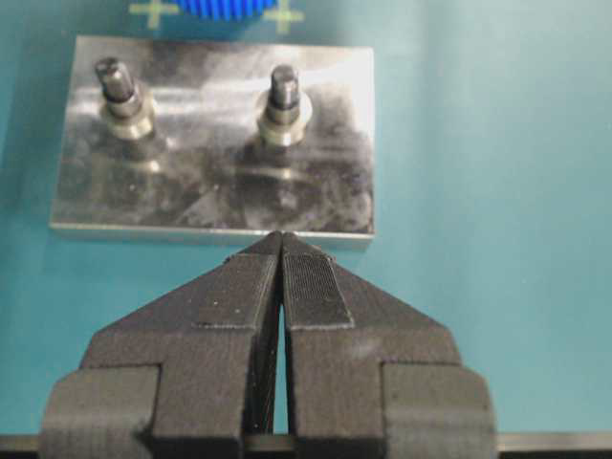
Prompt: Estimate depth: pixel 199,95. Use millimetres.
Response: Along the camera's viewing axis, pixel 199,95 is 296 mm out.

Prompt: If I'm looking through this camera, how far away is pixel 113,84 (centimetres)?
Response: Along the camera's viewing axis, pixel 113,84 is 24.0 cm out.

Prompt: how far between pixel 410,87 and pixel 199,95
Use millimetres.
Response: The segment joining pixel 410,87 and pixel 199,95 has a length of 114 mm.

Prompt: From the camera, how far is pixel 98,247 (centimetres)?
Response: From the lens, pixel 98,247 is about 29.4 cm away.

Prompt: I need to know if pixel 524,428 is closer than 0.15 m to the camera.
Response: nope

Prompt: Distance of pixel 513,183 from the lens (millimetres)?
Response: The estimated depth of pixel 513,183 from the camera is 313 mm.

